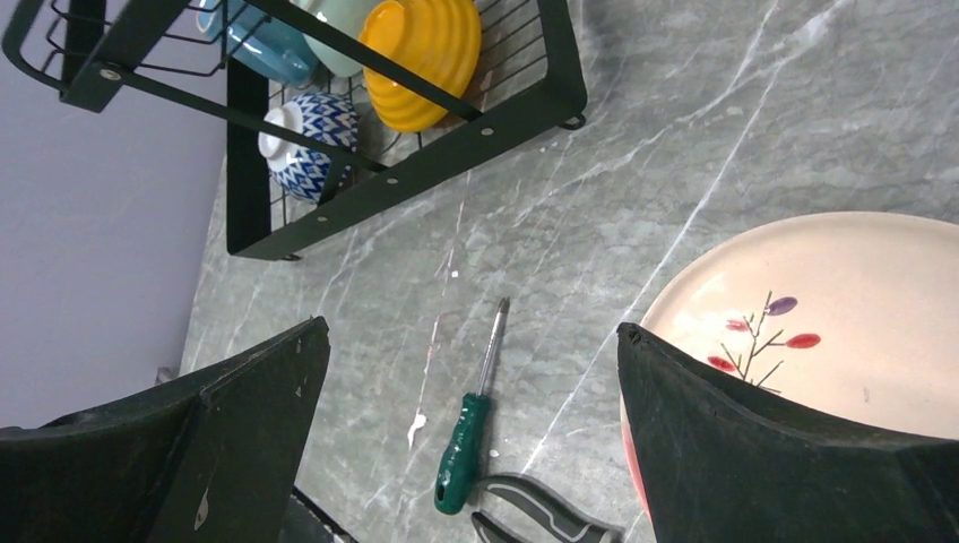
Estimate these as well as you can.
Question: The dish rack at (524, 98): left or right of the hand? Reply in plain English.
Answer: From what I can see, right.

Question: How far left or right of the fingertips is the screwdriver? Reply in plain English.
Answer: For the screwdriver: 0.6 inches to the left.

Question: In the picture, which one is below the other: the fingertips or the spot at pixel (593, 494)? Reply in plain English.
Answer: In the picture, the spot at pixel (593, 494) is below the fingertips.

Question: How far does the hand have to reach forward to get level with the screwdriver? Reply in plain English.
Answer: 1.2 inches in the pointing direction.

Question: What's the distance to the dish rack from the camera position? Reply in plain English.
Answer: 12.0 inches, roughly.

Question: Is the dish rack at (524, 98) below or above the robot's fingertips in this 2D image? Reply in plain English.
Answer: In the 2D image, the dish rack at (524, 98) is above the robot's fingertips.

